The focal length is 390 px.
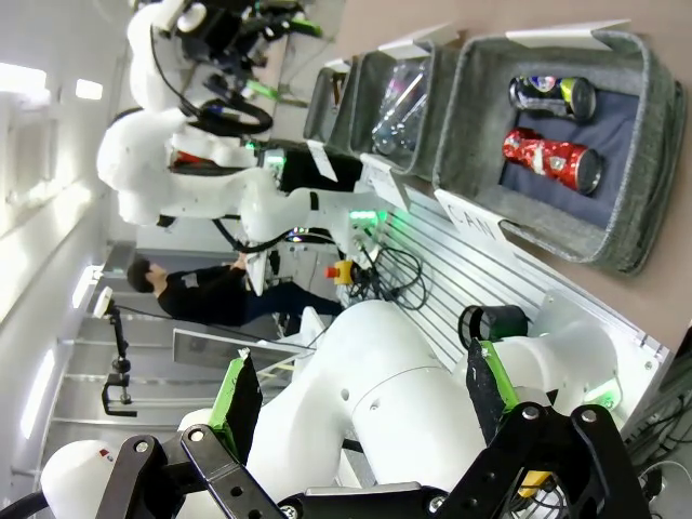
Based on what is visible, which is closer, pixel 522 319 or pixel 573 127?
pixel 573 127

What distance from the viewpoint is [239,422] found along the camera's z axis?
0.121 m

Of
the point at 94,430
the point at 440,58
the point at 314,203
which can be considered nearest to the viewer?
the point at 440,58

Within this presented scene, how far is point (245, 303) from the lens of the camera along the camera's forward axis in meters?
2.054

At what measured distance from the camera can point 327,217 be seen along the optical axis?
40.46 inches

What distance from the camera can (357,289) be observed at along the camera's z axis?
1.108 m

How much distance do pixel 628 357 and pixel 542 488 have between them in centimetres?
20.9

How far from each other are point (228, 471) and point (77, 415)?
3.303 m

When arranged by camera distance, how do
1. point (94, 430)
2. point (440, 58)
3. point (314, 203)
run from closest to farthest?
point (440, 58)
point (314, 203)
point (94, 430)

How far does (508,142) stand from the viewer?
0.450 meters

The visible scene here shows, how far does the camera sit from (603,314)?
0.402 metres

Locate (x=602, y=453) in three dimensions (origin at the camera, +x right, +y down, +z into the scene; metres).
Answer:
(0.064, 0.044, 0.073)

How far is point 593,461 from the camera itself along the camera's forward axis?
0.242 ft

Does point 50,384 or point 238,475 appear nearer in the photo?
point 238,475

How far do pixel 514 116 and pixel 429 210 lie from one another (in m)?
0.351

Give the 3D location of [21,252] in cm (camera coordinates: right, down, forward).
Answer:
(-250.7, -14.7, 237.9)

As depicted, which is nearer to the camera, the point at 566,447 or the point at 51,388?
the point at 566,447

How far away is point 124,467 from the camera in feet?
0.270

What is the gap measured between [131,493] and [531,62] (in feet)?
1.862

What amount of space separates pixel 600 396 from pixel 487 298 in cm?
28.4

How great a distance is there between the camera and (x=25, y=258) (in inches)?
96.74

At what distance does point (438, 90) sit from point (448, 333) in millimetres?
451

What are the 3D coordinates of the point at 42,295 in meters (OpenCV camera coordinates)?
(-2.599, 0.215, 2.760)
